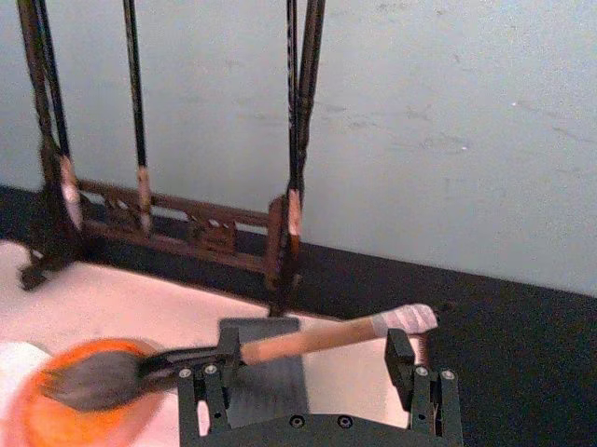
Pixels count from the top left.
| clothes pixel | no clothes in this image |
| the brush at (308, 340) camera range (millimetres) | 212 |
